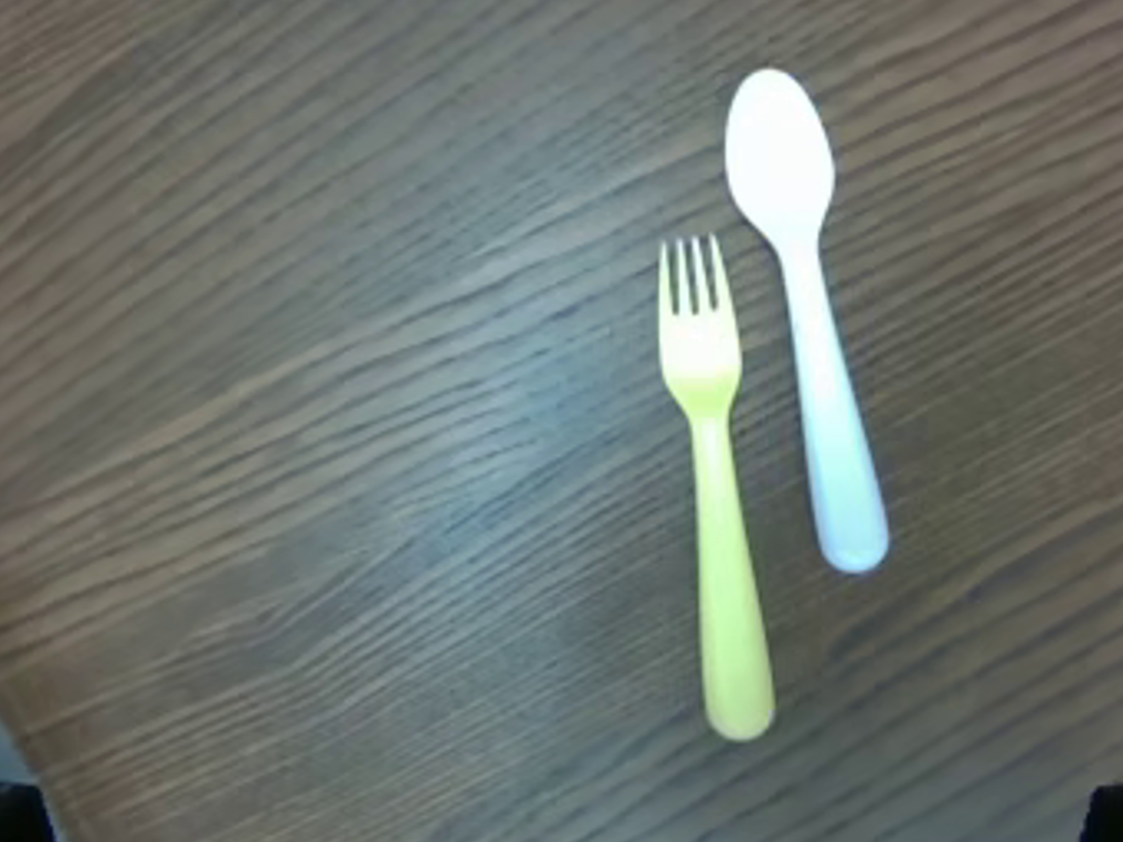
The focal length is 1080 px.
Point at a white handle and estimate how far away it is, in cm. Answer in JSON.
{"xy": [839, 459], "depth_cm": 34.1}
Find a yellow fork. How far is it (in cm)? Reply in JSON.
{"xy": [700, 339], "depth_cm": 34.9}
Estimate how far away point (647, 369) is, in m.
0.355
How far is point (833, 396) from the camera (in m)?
0.341
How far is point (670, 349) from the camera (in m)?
0.349
